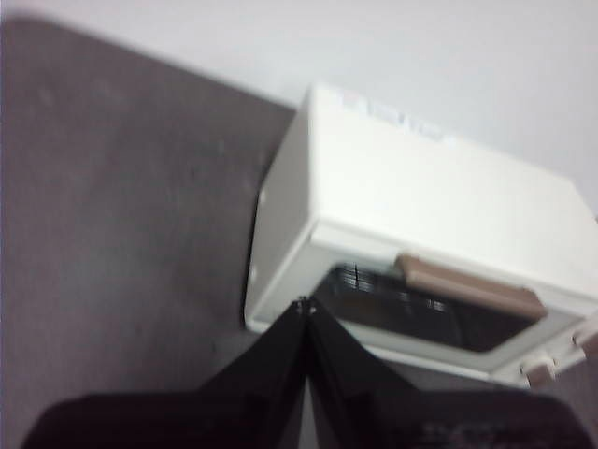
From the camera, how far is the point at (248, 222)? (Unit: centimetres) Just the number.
54.9
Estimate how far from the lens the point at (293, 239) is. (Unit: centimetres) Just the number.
34.1
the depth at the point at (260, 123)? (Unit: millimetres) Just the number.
705
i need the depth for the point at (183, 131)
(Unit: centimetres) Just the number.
61.2
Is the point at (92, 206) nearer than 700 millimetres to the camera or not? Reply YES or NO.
YES
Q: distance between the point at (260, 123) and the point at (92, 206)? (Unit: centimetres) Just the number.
32.0
